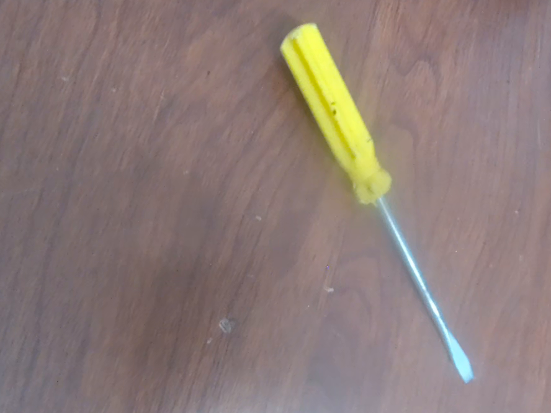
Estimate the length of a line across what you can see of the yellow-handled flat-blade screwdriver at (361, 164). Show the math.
Actual size: about 16.4 cm
Opposite edges: (294, 29), (469, 380)
Size in pixels = sqrt((469 - 294)^2 + (380 - 29)^2) = 392 px
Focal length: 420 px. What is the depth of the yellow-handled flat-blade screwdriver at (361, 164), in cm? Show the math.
Depth = focal length * actual size / size in pixels = 420 * 16.4 / 392 = 17.6 cm
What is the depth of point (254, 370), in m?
0.165
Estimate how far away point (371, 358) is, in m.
0.182
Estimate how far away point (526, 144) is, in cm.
21.5
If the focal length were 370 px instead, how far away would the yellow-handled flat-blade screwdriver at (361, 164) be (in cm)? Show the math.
Depth = focal length * actual size / size in pixels = 370 * 16.4 / 392 = 15.5 cm
